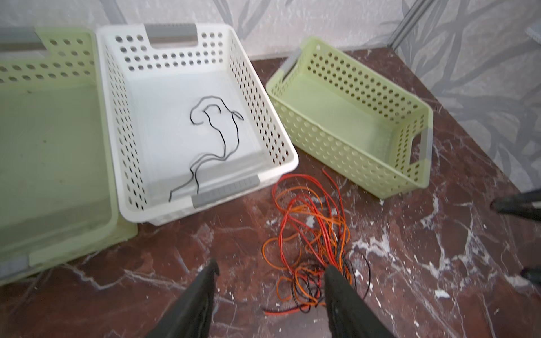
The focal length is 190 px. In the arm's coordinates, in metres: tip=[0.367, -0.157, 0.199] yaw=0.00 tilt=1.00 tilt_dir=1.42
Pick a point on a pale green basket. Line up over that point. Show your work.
Pale green basket: pixel (352, 119)
Spot straight below the gripper: (236, 281)
Offset right in the image ≈ 0.242 m
Offset up in the image ≈ 0.306 m
Image right, in the arm's axes = (cos(yaw), sin(yaw)) = (cos(0.00), sin(0.00)) = (1.000, 0.000)
Image up, in the arm's axes = (-sin(yaw), cos(yaw)) = (0.000, 1.000)
Move = offset right × image right + offset up × image up = 0.242 × (1.000, 0.000) + 0.306 × (0.000, 1.000) = (0.242, 0.306) m
Goal = tip + move = (0.367, -0.157) + (0.242, 0.306) = (0.609, 0.149) m
Length of the move = √(0.242² + 0.306²) = 0.390 m
Already lined up (within 0.02 m)? 0.390 ≥ 0.02, so no
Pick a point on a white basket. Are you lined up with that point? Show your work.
White basket: pixel (156, 82)
Spot straight below the gripper: (236, 281)
Offset right in the image ≈ -0.174 m
Offset up in the image ≈ 0.308 m
Image right, in the arm's axes = (cos(yaw), sin(yaw)) = (cos(0.00), sin(0.00)) = (1.000, 0.000)
Image up, in the arm's axes = (-sin(yaw), cos(yaw)) = (0.000, 1.000)
Move = offset right × image right + offset up × image up = -0.174 × (1.000, 0.000) + 0.308 × (0.000, 1.000) = (-0.174, 0.308) m
Goal = tip + move = (0.367, -0.157) + (-0.174, 0.308) = (0.193, 0.151) m
Length of the move = √((-0.174)² + 0.308²) = 0.354 m
Lined up (within 0.02 m)? 0.354 ≥ 0.02, so no
